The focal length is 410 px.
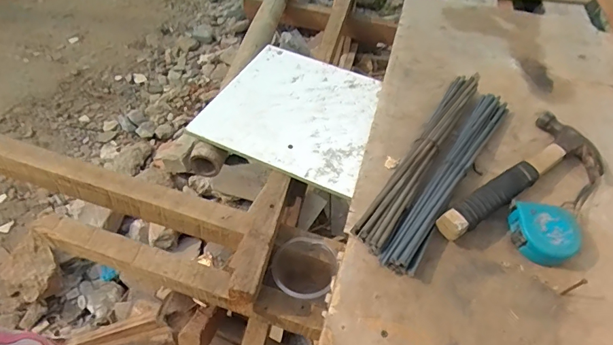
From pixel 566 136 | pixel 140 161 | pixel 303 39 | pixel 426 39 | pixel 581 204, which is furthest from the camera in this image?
pixel 303 39

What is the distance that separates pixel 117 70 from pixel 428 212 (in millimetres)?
2331

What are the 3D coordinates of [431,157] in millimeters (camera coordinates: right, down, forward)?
(185, -23, 613)

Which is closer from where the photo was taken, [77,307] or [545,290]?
[545,290]

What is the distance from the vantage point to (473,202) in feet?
1.808

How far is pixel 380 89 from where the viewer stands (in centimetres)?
76.6

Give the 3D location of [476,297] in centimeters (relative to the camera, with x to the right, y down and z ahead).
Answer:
(20.4, 15.1, 49.9)

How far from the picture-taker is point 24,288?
127.2 centimetres

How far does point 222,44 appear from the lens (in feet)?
8.734

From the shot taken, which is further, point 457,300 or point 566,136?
point 566,136

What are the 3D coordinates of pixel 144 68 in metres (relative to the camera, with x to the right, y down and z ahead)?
(-0.934, -0.601, 2.389)

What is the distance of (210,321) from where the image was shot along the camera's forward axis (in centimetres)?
56.4

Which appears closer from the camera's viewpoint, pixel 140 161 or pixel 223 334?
pixel 223 334

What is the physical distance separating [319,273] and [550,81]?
603 millimetres

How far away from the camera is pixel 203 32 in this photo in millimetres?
2675

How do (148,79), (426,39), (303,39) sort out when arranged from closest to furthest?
(426,39) → (148,79) → (303,39)

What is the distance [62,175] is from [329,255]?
1.374 feet

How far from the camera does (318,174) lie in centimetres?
61.5

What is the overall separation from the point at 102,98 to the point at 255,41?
1.451m

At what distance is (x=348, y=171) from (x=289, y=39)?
1.994 meters

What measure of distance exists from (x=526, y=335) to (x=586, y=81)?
0.596 m

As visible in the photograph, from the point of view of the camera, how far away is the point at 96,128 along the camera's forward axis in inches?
74.54

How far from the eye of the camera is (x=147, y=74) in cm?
231.6
